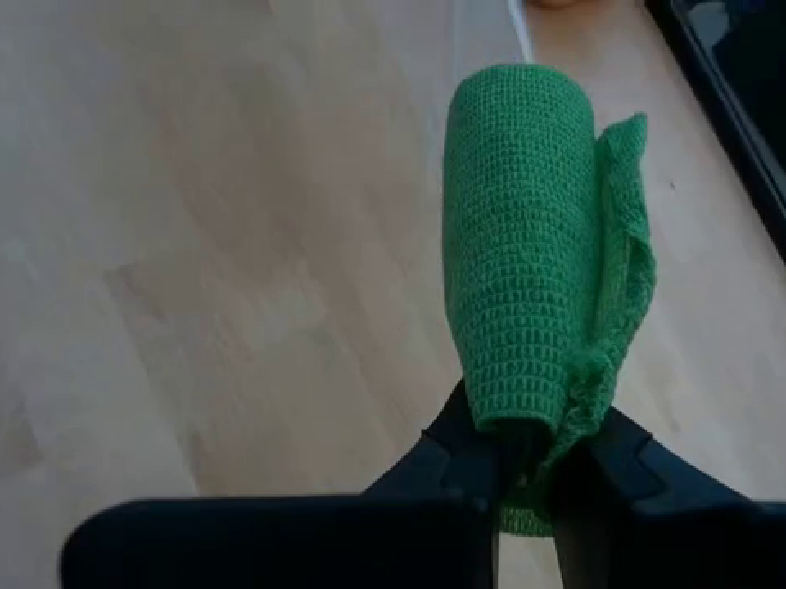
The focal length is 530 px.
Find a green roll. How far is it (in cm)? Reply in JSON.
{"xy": [549, 264], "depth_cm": 9.3}
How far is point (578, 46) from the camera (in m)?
0.429
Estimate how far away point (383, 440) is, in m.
0.268
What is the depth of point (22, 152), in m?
0.234
